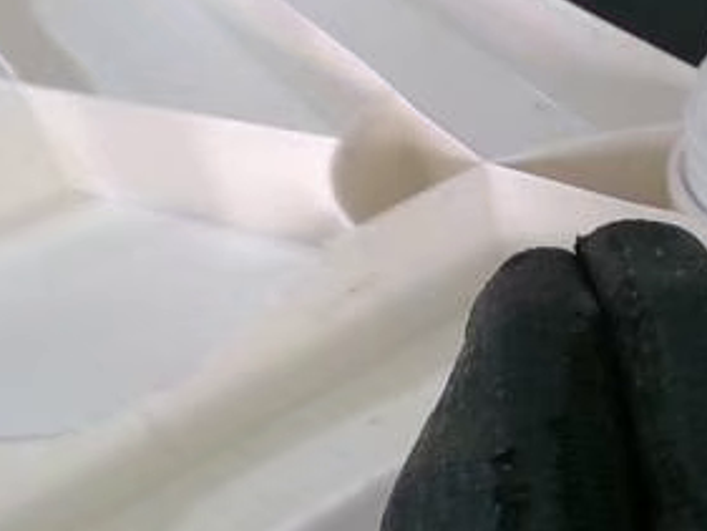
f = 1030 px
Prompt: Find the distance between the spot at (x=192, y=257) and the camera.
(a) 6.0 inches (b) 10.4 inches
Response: (b) 10.4 inches

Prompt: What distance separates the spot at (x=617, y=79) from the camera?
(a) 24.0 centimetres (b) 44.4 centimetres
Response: (a) 24.0 centimetres

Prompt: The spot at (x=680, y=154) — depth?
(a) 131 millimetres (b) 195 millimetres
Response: (b) 195 millimetres

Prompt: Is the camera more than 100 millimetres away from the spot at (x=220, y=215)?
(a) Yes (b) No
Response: (a) Yes

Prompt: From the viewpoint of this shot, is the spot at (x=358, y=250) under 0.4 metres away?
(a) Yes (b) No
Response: (a) Yes

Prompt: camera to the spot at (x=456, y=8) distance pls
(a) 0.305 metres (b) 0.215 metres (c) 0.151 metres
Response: (a) 0.305 metres

